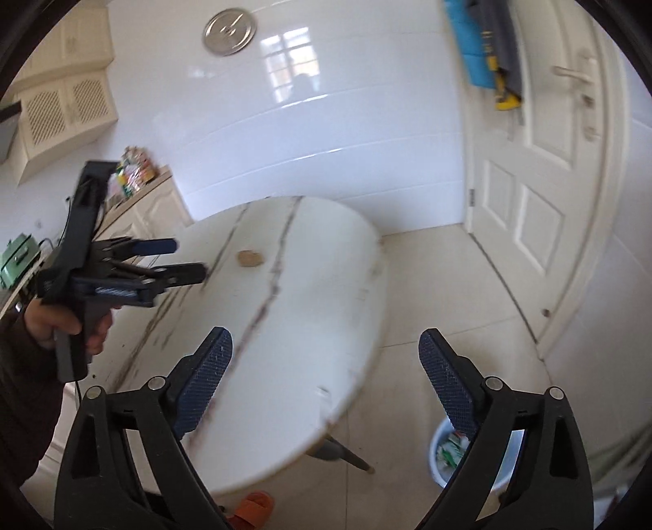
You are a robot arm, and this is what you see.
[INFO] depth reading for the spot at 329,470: 62 cm
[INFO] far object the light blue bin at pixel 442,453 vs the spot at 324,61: The spot at 324,61
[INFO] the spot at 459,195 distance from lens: 136 cm
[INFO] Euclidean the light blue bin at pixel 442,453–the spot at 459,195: 138 cm
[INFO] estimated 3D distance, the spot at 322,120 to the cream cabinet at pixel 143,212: 108 cm
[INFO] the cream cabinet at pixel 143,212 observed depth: 110 cm
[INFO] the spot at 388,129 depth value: 116 cm
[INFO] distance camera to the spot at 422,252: 136 cm
